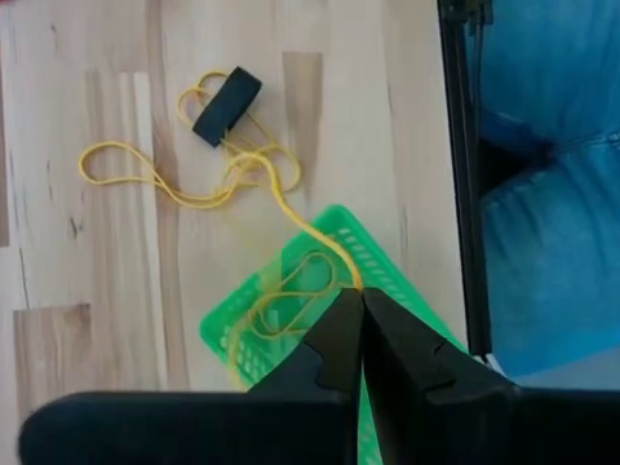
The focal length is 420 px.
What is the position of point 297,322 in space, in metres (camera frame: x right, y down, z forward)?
(-0.008, 0.064, 0.299)

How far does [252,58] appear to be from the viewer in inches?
12.02

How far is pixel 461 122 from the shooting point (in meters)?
0.336

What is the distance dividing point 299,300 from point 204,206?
93mm

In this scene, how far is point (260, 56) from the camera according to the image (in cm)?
30.7

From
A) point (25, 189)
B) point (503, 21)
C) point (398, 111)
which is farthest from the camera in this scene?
point (503, 21)

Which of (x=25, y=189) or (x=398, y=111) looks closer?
(x=25, y=189)

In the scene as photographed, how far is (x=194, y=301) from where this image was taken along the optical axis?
0.287 m

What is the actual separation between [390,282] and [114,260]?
181 millimetres

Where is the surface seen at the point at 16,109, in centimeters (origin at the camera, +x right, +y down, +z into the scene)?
(-18.6, -7.8, 27.1)

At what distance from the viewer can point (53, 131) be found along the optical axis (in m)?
0.275

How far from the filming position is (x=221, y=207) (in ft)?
0.965

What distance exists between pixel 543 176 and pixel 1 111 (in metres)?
0.524

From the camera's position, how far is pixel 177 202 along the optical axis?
0.288 meters

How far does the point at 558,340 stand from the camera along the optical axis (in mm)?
458

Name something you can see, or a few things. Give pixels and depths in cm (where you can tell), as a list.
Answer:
- black frame rail [459, 169]: 33.4 cm
- thin yellow rubber band [340, 251]

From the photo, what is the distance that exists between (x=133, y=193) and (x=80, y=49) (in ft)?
0.330

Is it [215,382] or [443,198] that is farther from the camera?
[443,198]
